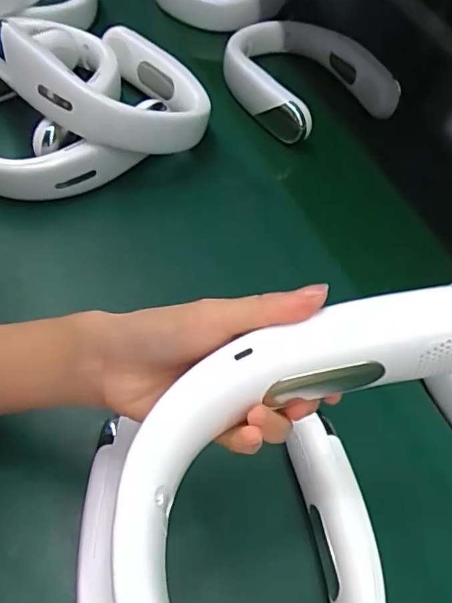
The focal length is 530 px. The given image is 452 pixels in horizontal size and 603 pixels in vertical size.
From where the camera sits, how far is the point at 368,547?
340mm

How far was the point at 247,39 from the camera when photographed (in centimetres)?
71.9

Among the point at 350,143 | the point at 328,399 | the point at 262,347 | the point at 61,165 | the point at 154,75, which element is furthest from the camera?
the point at 350,143

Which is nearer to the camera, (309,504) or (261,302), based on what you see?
(261,302)

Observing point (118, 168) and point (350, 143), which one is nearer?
point (118, 168)

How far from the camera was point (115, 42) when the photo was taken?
2.045 ft

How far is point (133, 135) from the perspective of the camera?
505 mm

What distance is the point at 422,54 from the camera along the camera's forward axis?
3.479 ft

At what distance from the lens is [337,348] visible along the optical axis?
9.53 inches

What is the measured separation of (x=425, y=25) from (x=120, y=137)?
29.48 inches

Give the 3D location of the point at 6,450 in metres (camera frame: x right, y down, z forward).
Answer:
(-0.162, 0.110, 0.390)

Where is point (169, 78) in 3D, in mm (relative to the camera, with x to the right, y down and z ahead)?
(-63, -249, 608)

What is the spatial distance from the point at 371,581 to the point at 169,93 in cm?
52.4

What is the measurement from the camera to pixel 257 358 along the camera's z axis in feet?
0.784

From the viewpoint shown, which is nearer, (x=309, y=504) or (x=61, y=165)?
(x=309, y=504)

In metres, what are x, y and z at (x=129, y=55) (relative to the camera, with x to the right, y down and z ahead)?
(-0.110, -0.279, 0.618)

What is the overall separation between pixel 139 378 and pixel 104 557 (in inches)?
4.74

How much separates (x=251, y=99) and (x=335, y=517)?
487 millimetres

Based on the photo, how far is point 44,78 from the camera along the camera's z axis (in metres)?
0.489

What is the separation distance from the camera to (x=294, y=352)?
24.1 cm

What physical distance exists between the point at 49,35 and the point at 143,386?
52.3cm

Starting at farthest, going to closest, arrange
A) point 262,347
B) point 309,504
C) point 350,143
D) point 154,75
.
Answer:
point 350,143, point 154,75, point 309,504, point 262,347

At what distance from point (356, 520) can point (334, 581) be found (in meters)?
0.040
